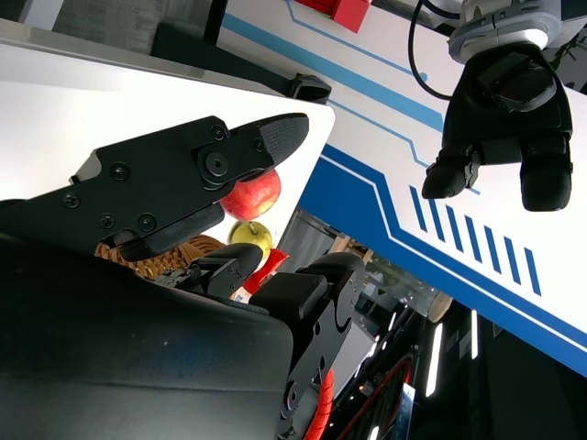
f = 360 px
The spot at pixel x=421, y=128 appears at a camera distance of 92.0 centimeters.
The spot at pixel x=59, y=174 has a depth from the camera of 23.3 centimeters.
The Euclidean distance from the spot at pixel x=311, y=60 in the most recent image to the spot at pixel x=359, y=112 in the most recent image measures 19.9 centimeters.
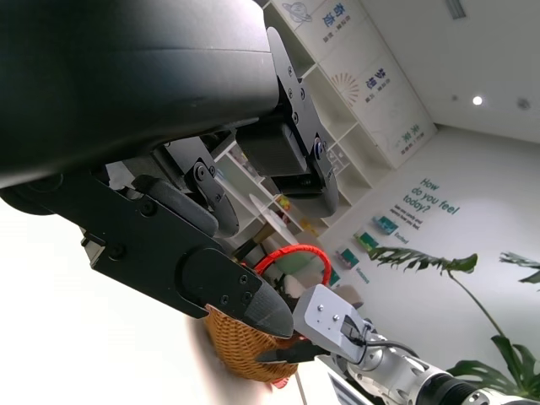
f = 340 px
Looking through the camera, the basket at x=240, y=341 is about 46.2 centimeters away.
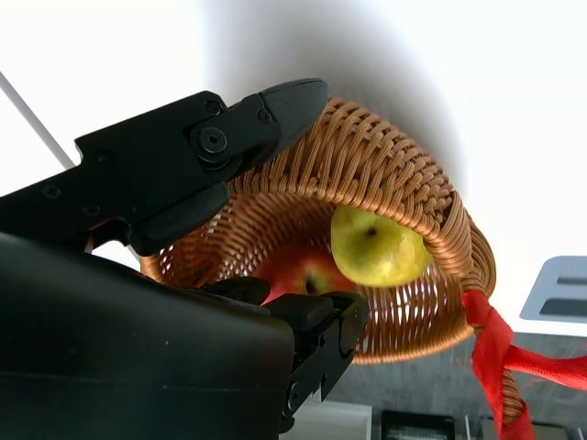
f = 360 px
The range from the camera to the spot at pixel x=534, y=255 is 29.1 centimeters.
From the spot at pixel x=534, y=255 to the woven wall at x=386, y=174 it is 20.6 centimeters.
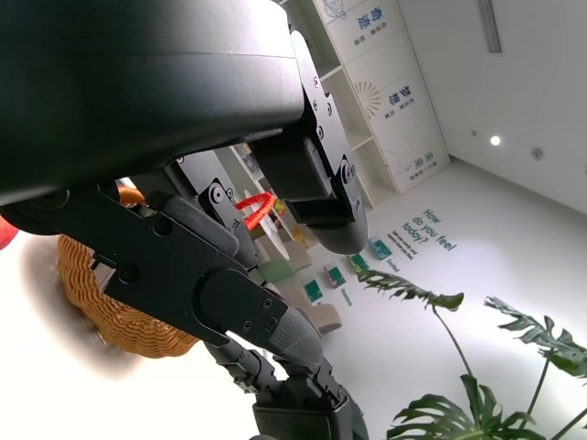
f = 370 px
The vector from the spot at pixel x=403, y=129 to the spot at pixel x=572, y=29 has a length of 193.0 centimeters.
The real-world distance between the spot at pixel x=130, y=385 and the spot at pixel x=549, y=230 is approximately 329.8 centimeters.
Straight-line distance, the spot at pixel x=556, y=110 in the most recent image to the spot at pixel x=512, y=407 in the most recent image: 193.0 centimeters.
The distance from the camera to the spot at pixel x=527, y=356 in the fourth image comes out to 228.1 centimeters.
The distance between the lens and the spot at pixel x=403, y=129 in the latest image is 388.8 centimeters.
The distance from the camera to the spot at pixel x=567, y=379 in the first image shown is 243.0 centimeters.
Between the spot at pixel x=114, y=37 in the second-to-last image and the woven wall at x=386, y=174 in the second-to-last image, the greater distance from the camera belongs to the spot at pixel x=114, y=37 in the second-to-last image.
